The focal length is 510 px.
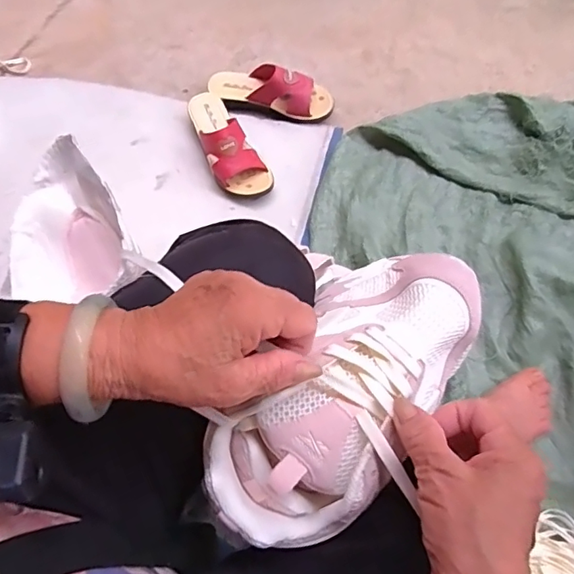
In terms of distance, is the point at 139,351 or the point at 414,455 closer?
the point at 139,351

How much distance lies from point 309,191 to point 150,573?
688 millimetres

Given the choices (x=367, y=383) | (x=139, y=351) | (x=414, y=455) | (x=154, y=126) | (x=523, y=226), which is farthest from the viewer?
(x=154, y=126)

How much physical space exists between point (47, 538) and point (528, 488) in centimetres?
25.6

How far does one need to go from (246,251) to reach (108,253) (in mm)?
190

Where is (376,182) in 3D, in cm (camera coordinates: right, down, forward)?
(15.5, -18.1, 88.7)

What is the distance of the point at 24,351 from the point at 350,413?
0.184 m

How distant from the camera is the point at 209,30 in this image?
1.036 meters

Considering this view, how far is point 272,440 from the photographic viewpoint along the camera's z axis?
312mm

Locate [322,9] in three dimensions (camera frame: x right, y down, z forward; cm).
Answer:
(7.2, -55.6, 103.0)

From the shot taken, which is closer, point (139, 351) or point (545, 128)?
point (139, 351)

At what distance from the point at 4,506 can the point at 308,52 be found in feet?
3.077

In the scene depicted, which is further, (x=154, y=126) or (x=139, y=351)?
(x=154, y=126)

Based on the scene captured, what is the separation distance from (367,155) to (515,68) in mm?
355

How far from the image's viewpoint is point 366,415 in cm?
31.1

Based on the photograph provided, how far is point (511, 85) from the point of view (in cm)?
96.6

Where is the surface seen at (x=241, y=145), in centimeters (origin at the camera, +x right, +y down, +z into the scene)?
(-7.6, -23.8, 86.5)

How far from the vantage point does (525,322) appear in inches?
30.50

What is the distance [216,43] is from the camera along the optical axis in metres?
1.033

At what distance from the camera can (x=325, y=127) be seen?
935 mm

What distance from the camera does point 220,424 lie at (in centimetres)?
32.5

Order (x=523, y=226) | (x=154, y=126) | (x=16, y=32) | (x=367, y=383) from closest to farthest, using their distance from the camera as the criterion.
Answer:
(x=367, y=383)
(x=523, y=226)
(x=154, y=126)
(x=16, y=32)

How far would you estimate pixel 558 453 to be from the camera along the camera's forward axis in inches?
28.15
